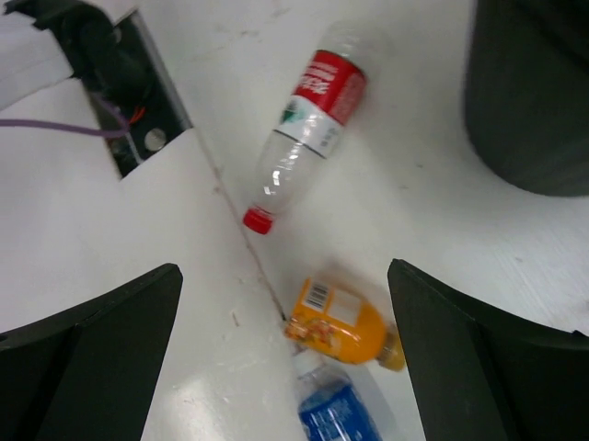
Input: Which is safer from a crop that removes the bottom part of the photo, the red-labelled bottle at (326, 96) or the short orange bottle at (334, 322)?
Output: The red-labelled bottle.
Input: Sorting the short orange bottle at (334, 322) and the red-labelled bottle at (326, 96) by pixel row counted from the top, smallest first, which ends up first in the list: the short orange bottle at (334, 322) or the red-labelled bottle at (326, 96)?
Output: The red-labelled bottle.
